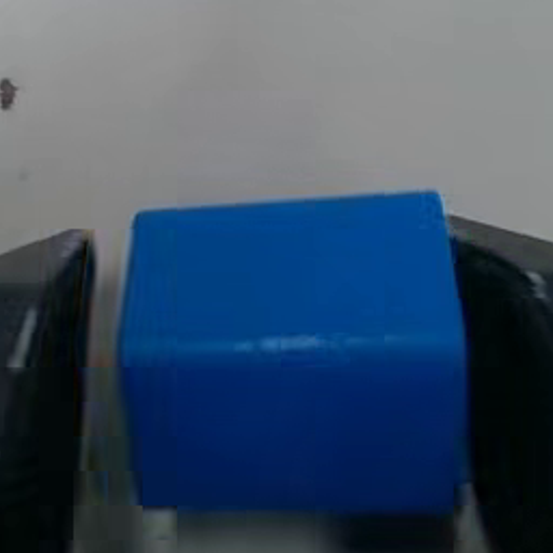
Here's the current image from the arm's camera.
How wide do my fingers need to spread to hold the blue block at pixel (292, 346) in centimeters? 3.1cm
